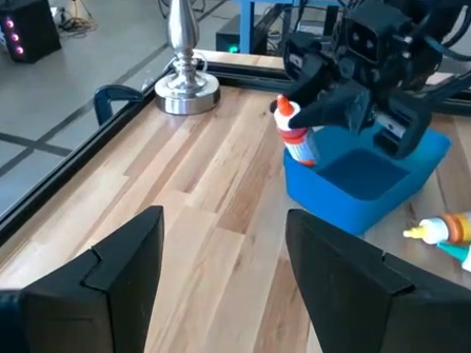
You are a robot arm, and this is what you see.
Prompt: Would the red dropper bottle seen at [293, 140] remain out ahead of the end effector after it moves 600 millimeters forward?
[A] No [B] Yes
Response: A

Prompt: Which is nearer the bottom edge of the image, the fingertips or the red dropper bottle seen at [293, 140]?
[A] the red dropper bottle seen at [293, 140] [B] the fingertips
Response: B

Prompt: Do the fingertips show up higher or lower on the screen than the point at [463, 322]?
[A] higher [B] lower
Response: A

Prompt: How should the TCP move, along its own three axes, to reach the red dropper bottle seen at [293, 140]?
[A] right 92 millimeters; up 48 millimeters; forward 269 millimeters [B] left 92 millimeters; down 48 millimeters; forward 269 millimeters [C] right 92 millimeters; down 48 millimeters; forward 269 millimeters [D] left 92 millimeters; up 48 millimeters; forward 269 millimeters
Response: C

